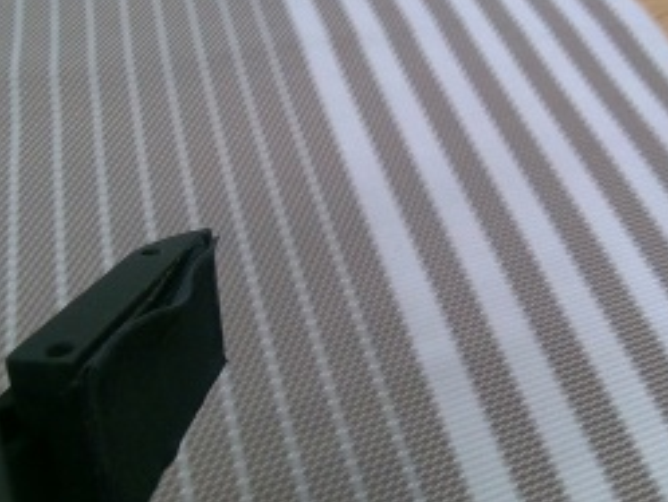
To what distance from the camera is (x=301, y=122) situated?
0.205 meters

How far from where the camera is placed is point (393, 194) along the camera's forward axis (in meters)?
0.187

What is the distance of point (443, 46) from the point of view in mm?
226

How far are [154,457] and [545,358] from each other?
4.46 inches

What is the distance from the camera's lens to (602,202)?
0.600 feet

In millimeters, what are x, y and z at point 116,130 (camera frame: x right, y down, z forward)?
(-72, -41, 206)

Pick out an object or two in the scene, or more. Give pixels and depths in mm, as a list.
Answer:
- striped placemat [379,175]: 192 mm

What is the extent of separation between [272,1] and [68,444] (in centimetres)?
21.6

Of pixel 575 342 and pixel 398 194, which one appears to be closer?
pixel 575 342

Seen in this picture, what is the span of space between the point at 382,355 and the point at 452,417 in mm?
25

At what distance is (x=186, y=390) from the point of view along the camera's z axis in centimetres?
8.3

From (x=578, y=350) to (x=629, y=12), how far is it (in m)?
0.168

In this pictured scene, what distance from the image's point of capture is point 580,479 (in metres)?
0.139

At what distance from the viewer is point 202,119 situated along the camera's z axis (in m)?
0.207

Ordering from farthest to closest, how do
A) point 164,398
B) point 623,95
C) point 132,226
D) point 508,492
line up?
1. point 623,95
2. point 132,226
3. point 508,492
4. point 164,398

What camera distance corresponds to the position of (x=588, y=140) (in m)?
0.197

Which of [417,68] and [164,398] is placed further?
[417,68]

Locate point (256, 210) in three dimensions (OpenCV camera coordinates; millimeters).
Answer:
(-23, -13, 186)
